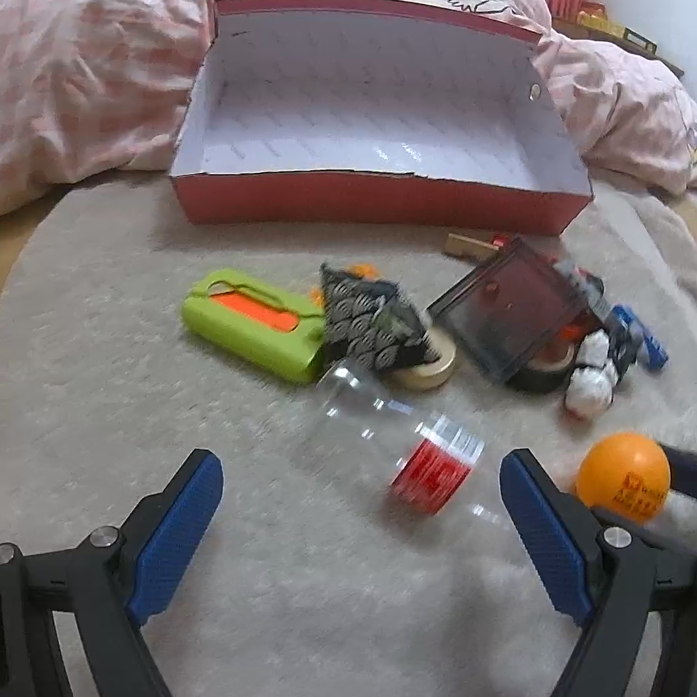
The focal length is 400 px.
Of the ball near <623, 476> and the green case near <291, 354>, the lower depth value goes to the ball.
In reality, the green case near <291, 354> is 3.6 cm wide.
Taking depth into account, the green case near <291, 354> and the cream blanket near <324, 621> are 10.3 cm apart.
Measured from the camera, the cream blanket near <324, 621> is 10.9 cm away.
